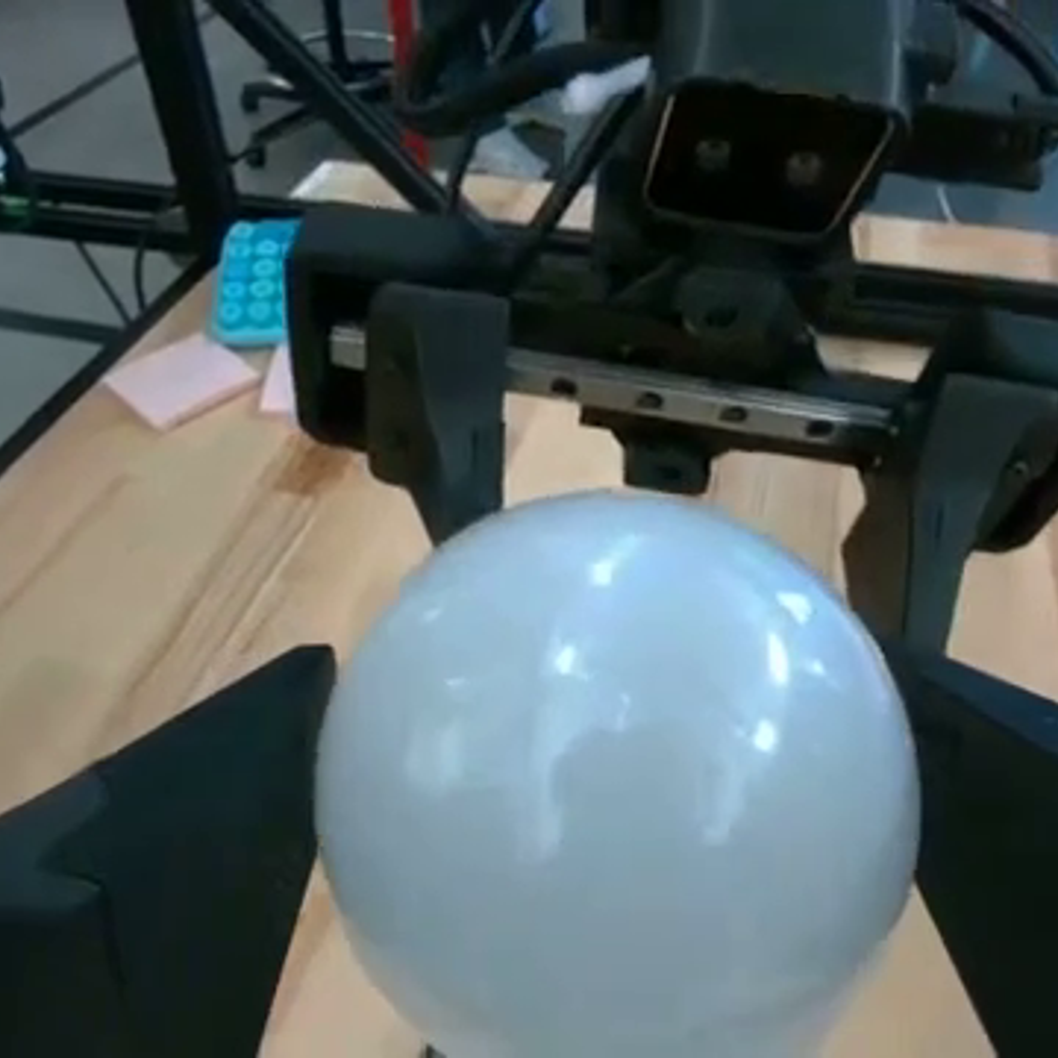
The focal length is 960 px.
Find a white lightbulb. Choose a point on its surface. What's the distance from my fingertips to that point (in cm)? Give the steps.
Where the fingertips would meet: at (628, 687), depth ≈ 10.9 cm
White lightbulb: at (615, 777), depth ≈ 7.7 cm
Ahead = object depth - fingertip depth = 7.7 - 10.9 = -3.2 cm
Right of the fingertips ≈ -0.4 cm
Down from the fingertips ≈ 0.2 cm
Total distance = √(ahead² + right² + down²) = √((-3.2)² + (-0.4)² + 0.2²) = 3.2 cm
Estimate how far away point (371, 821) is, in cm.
8.3
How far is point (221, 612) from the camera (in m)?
0.494
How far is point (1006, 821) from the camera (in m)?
0.079
